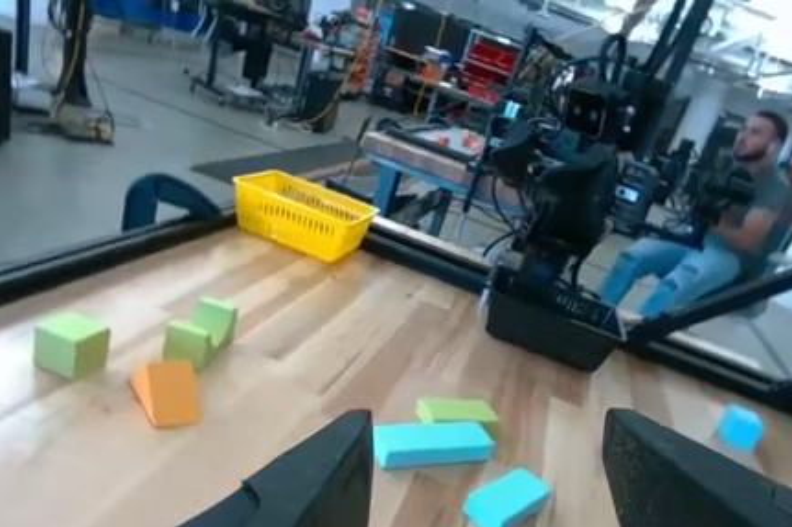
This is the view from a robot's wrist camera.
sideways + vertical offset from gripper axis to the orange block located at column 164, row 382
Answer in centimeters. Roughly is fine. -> left by 19, then down by 10
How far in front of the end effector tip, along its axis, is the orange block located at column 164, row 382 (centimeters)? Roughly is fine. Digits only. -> 24
